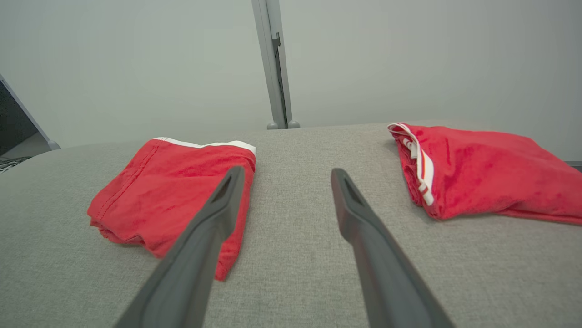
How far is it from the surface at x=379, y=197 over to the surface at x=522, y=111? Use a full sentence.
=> The 3D distance between the surface at x=379, y=197 and the surface at x=522, y=111 comes to 0.730 metres.
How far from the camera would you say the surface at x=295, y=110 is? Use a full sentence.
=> The camera is separated from the surface at x=295, y=110 by 0.713 metres.
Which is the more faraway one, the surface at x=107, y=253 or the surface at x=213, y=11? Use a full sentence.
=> Out of the surface at x=107, y=253 and the surface at x=213, y=11, the one further from the camera is the surface at x=213, y=11.
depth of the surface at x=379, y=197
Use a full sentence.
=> The range from the camera to the surface at x=379, y=197 is 0.256 metres.
